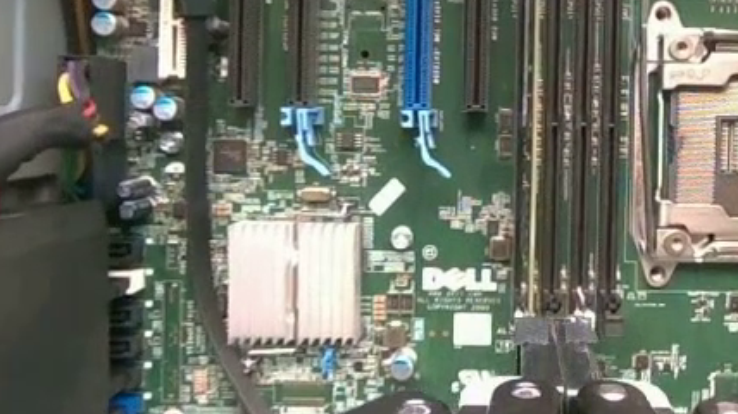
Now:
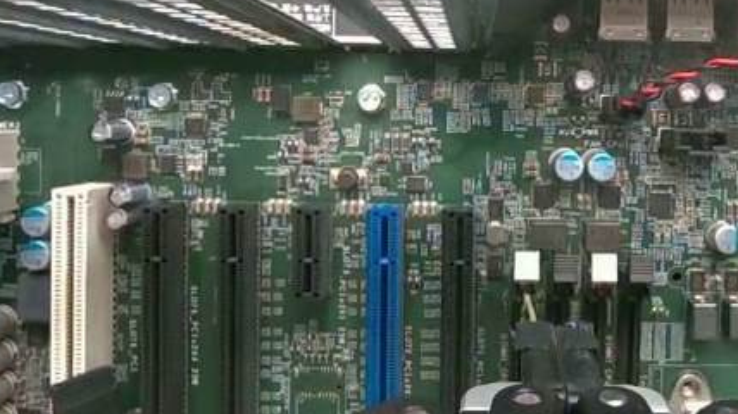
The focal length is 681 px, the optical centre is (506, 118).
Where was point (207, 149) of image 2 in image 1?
out of view
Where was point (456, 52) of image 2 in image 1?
out of view
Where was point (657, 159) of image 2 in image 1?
out of view
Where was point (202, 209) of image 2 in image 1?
out of view
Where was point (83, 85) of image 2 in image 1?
out of view
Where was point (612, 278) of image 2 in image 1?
out of view
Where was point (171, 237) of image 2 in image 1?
out of view
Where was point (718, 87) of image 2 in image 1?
out of view
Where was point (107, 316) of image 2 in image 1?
out of view
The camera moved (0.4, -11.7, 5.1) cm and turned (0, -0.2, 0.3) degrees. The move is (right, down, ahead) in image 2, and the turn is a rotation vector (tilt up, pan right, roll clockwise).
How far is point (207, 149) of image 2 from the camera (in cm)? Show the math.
Same point in image 1: out of view, so can't triangulate
Estimated depth ≈ 19.2 cm
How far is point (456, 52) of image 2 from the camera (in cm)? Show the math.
Same point in image 1: out of view, so can't triangulate
Estimated depth ≈ 19.0 cm
